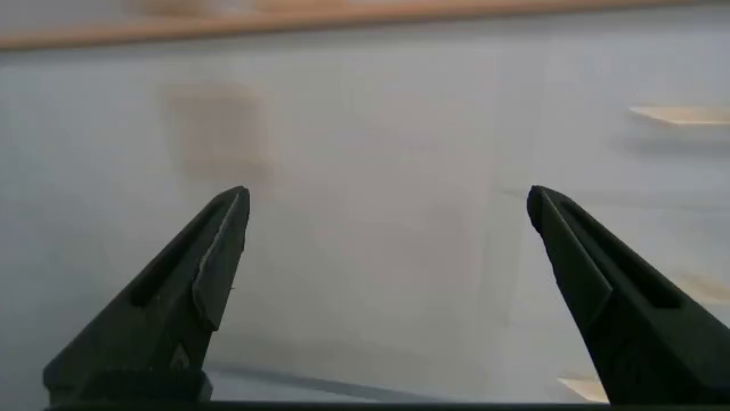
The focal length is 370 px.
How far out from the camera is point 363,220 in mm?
702

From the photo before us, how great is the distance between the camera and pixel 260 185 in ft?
2.36

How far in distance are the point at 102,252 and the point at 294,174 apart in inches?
21.24

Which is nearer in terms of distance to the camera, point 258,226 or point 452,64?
point 452,64

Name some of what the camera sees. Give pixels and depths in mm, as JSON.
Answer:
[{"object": "pale drawer handle", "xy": [684, 114], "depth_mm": 504}]

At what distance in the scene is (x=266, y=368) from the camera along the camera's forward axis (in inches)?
37.59

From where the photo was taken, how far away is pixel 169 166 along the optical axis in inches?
28.95

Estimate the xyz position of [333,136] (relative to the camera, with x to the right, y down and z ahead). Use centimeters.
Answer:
(-5.0, -11.5, 63.8)

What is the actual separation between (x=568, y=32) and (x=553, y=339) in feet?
1.81

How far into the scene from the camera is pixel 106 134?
2.393 feet

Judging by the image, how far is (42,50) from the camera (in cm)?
65.8

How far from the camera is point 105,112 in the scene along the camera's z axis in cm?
70.5

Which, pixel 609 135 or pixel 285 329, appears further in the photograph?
pixel 285 329

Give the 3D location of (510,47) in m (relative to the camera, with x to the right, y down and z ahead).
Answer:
(0.204, -0.216, 0.515)

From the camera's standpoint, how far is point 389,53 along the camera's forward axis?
556mm

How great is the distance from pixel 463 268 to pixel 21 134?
0.87m

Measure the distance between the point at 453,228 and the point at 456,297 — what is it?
156 millimetres

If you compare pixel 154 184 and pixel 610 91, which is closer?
pixel 610 91
